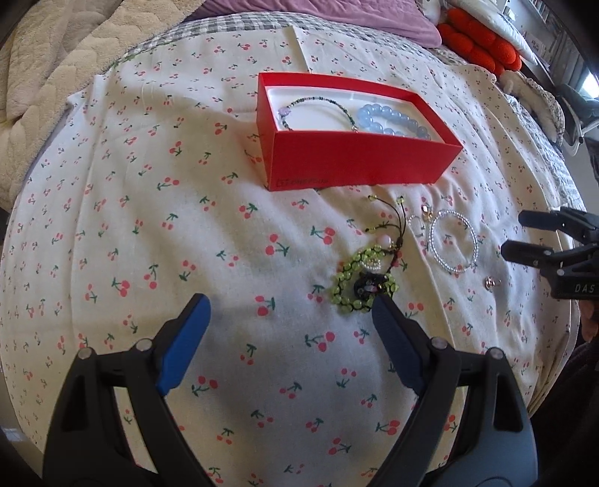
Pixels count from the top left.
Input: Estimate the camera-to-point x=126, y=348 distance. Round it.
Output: 11 cm
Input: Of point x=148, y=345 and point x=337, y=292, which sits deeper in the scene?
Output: point x=337, y=292
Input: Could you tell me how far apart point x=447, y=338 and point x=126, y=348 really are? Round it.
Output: 23 cm
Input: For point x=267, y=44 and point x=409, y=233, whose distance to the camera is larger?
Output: point x=267, y=44
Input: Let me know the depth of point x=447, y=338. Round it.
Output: 13 cm
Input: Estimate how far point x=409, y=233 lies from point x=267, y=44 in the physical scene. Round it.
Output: 31 cm
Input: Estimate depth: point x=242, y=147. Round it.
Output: 18 cm
